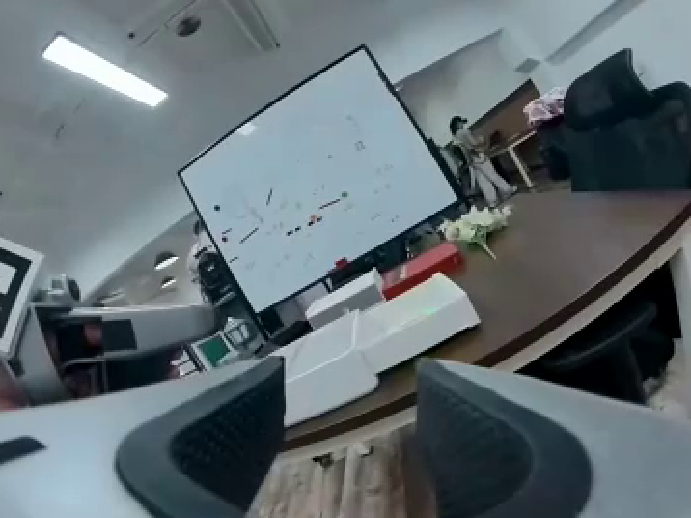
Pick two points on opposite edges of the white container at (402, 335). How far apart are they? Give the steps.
Real span ≈ 19.7 cm
Edges: (360, 349), (466, 293)
Span in pixels = √((466 − 360)² + (349 − 293)²) = 120 px
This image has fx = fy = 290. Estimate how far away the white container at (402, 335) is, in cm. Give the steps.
Distance from the camera = focal length × real span ÷ span in pixels = 290 × 19.7 ÷ 120 = 47.6 cm
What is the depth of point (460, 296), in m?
0.449
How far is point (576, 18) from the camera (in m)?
2.070
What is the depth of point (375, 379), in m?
0.453
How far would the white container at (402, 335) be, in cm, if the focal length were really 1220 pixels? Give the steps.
Distance from the camera = focal length × real span ÷ span in pixels = 1220 × 19.7 ÷ 120 = 200.3 cm
